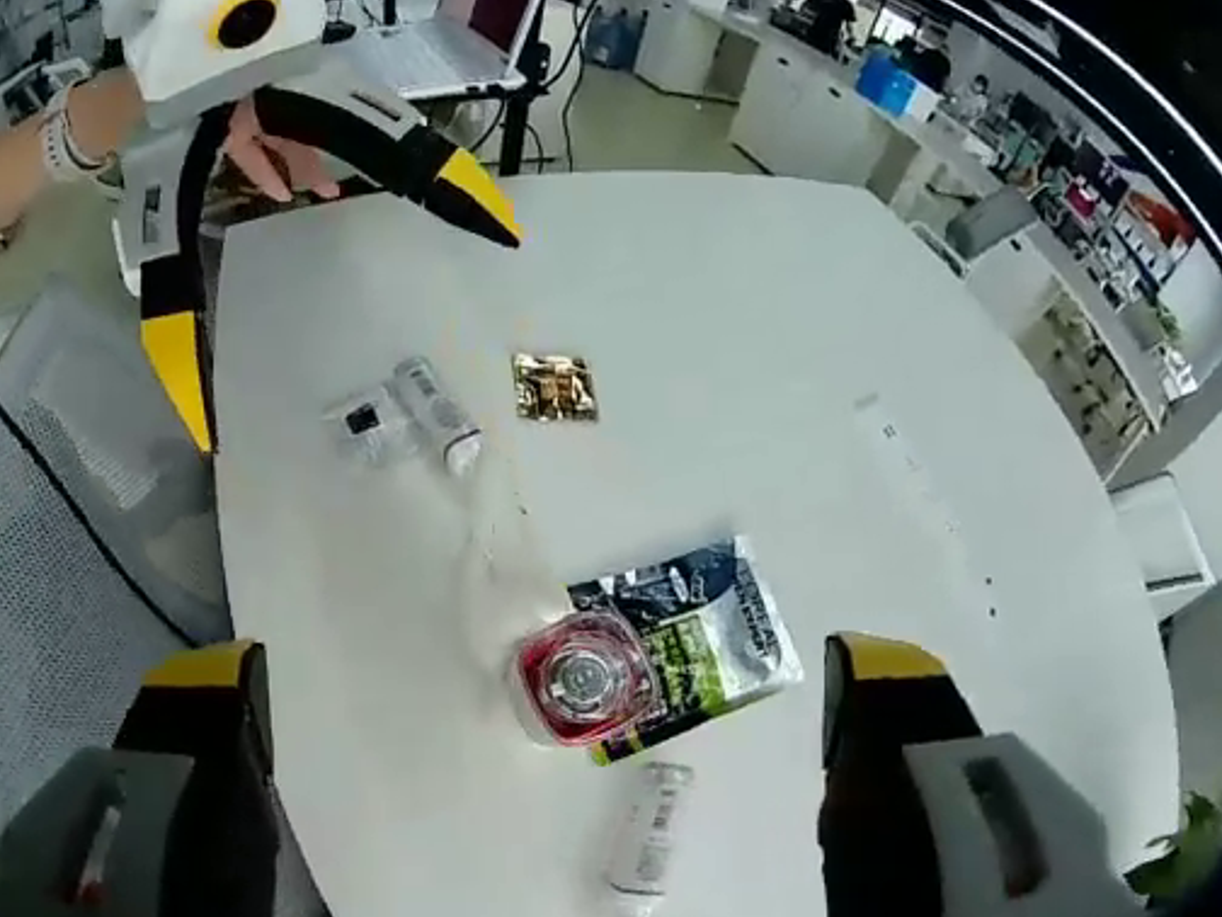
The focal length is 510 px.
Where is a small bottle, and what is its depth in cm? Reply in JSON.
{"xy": [646, 843], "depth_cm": 19.8}
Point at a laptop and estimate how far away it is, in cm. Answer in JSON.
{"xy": [464, 52], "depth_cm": 52.8}
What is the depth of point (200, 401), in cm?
13.9
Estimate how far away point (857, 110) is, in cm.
184.4
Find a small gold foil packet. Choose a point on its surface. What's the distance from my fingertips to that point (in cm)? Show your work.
Where the fingertips would meet: pixel (590, 625), depth ≈ 12.8 cm
Small gold foil packet: pixel (556, 391), depth ≈ 40.5 cm
Forward = object depth − fingertip depth = 40.5 − 12.8 = 27.7 cm
Right of the fingertips ≈ -0.4 cm
Down from the fingertips ≈ -7.5 cm
Distance = √(forward² + right² + down²) = √(27.7² + (-0.4)² + (-7.5)²) = 28.7 cm
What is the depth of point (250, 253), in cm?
45.5
